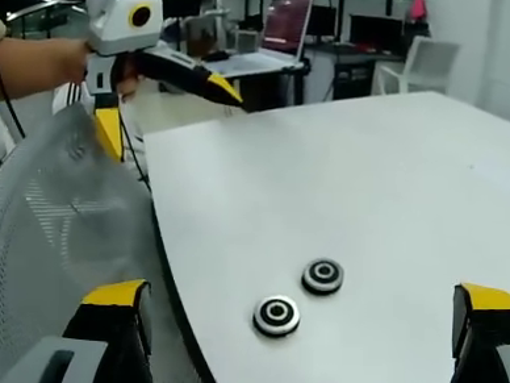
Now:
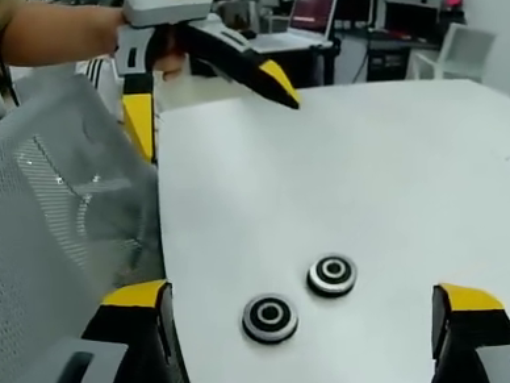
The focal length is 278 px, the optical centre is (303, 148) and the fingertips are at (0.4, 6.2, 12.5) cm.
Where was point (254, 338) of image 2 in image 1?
[263, 333]
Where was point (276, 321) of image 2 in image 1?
[282, 318]
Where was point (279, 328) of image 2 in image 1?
[284, 323]
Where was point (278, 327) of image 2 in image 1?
[284, 322]
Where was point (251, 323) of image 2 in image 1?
[261, 319]
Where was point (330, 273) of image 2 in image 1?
[321, 274]
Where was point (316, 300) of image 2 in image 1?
[310, 298]
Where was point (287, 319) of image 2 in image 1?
[291, 315]
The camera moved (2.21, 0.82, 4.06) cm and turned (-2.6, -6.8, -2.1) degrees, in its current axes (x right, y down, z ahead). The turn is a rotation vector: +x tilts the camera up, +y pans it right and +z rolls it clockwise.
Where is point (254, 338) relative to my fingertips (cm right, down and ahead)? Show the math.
Match in image 1: (263, 333)
Lens distortion: noticeable, but triangulation still works here
Without the rotation = (263, 333) rotated by (2.6, 6.8, 2.1) degrees = (291, 312)
Shift in x = 291 - 254 = 37 px
Pixels from centre = 291 - 303 = -12 px
Depth = (focal length · move right - pixels from centre · move ahead) / shift = (278 · 2.21 - (-12) · 4.06) / 37 = (614.38 - (-48.72)) / 37 = 663.1 / 37 = 17.9 cm
Right of the camera ≈ -3.9 cm
Down from the camera ≈ 14.9 cm
From the fingertips = (right, down, depth) - fingertips = (-3.9, 14.9, 17.9) - (0.4, 6.2, 12.5) = (-4.3, 8.7, 5.4) cm
Between the fingers? no
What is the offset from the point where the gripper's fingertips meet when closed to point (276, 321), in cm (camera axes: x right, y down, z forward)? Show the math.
Match in image 1: (282, 318)
Lens distortion: noticeable, but triangulation still works here
Without the rotation = (282, 318) rotated by (2.6, 6.8, 2.1) degrees = (309, 300)
Shift in x = 309 - 276 = 33 px
Pixels from centre = 309 - 303 = 6 px
Depth = (focal length · move right - pixels from centre · move ahead) / shift = (278 · 2.21 - 6 · 4.06) / 33 = (614.38 - 24.36) / 33 = 590.02 / 33 = 17.9 cm
Right of the camera ≈ -2.0 cm
Down from the camera ≈ 13.0 cm
From the fingertips = (right, down, depth) - fingertips = (-2.0, 13.0, 17.9) - (0.4, 6.2, 12.5) = (-2.4, 6.8, 5.4) cm
Between the fingers? no
